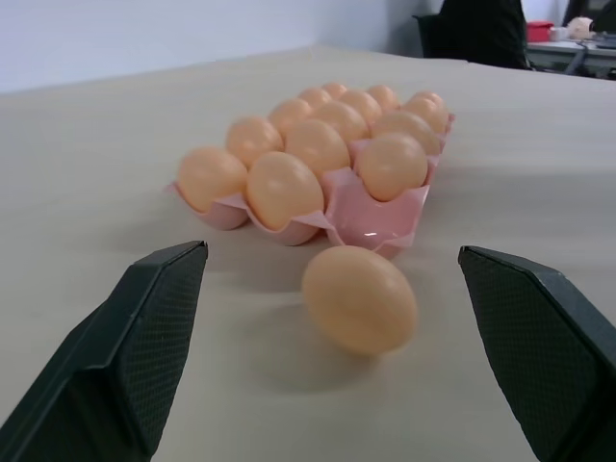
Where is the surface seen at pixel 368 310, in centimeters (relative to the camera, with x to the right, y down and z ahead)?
(2.2, 2.8, 13.8)

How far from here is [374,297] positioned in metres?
0.14

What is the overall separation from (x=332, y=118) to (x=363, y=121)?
2.6 centimetres

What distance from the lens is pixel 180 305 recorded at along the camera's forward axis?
8.2cm

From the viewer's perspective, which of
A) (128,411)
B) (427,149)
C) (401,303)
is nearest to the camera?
(128,411)

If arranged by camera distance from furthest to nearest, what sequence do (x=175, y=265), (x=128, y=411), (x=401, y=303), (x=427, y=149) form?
(x=427, y=149) > (x=401, y=303) > (x=175, y=265) > (x=128, y=411)

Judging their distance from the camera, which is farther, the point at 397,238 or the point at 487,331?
the point at 397,238

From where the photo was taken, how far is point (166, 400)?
74 millimetres

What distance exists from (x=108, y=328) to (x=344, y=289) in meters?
0.09

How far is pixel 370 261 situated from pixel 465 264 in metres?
0.05

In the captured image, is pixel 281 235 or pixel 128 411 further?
pixel 281 235

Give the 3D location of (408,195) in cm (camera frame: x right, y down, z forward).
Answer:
(5.7, -2.1, 21.4)

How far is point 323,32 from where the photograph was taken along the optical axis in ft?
2.83

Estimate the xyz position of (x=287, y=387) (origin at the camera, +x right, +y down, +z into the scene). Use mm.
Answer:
(-7, 58, 141)

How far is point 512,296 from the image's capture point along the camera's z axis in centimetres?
7.8

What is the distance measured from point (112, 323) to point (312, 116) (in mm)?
237

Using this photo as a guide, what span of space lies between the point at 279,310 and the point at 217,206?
0.08 m

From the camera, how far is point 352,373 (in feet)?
0.47

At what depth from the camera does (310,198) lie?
20.7 cm

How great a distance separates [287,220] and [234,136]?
0.269 feet

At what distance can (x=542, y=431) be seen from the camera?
68 mm

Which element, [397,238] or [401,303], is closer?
[401,303]

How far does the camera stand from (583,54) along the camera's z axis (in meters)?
1.13
